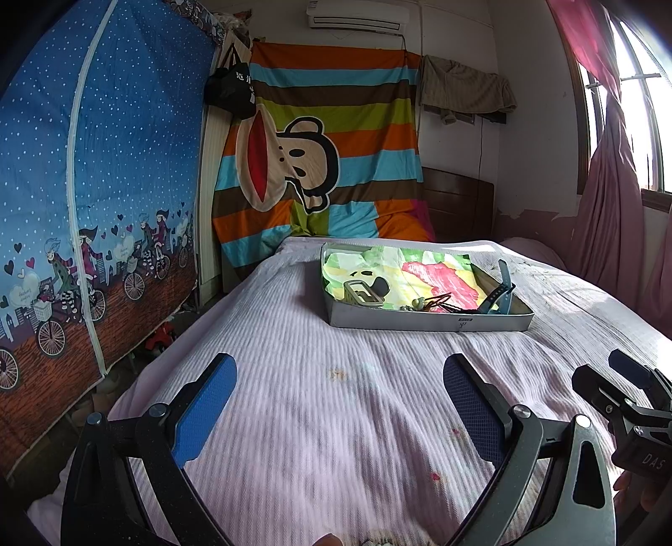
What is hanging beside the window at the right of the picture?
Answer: It is a pink curtain.
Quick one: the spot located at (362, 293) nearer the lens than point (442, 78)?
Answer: yes
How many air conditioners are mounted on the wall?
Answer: There is one air conditioner on the wall.
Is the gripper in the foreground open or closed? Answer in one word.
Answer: Open
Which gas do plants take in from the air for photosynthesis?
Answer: Carbon dioxide
